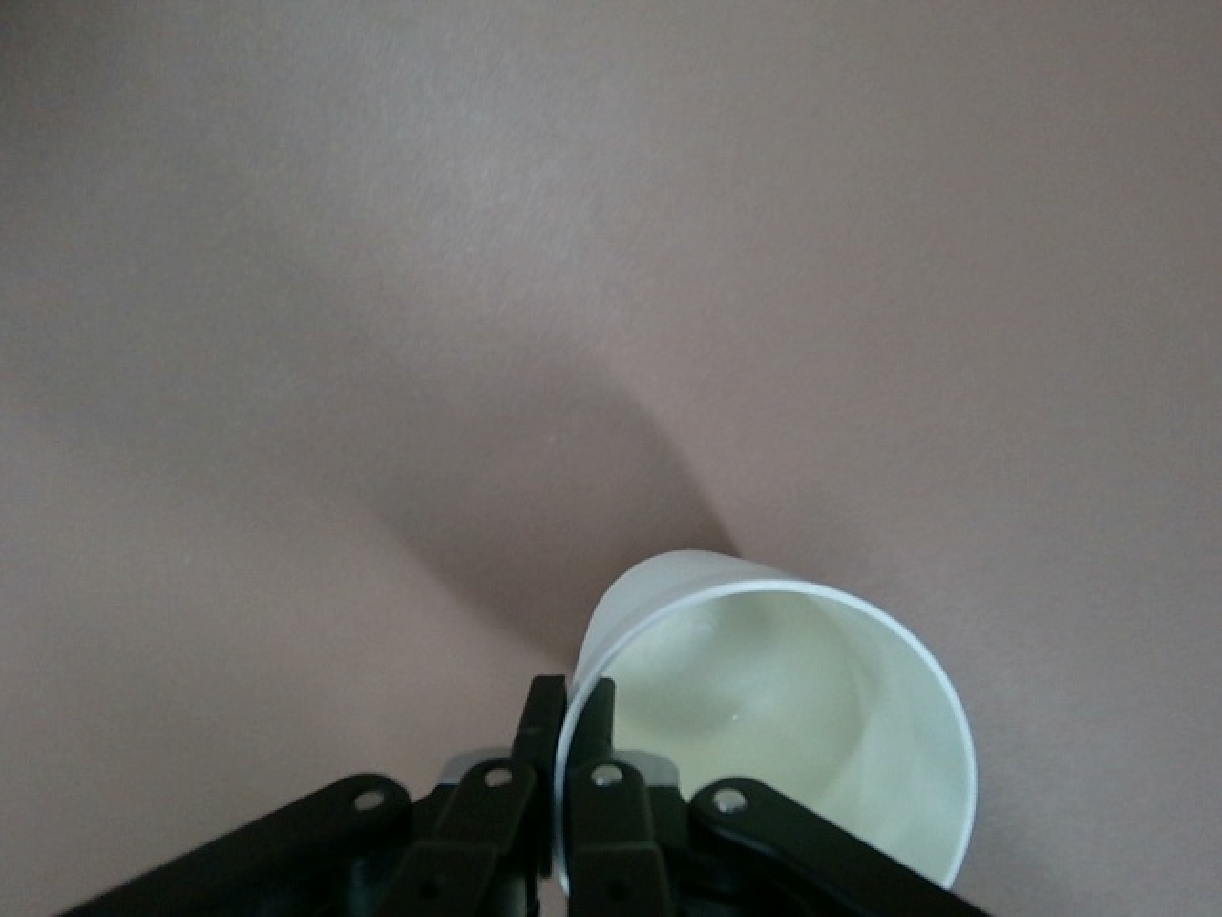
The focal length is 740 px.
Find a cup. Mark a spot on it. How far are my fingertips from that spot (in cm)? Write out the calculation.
Where the fingertips would meet: at (570, 746), depth ~ 16.4 cm
Cup: at (760, 673), depth ~ 21.6 cm
Ahead = object depth - fingertip depth = 21.6 - 16.4 = 5.2 cm
Right of the fingertips ~ 5.2 cm
Down from the fingertips ~ -0.2 cm
Distance = sqrt(ahead**2 + right**2 + down**2) = sqrt(5.2**2 + 5.2**2 + (-0.2)**2) = 7.4 cm
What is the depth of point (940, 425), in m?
0.212
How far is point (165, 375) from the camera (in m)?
0.209
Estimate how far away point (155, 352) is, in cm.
20.9
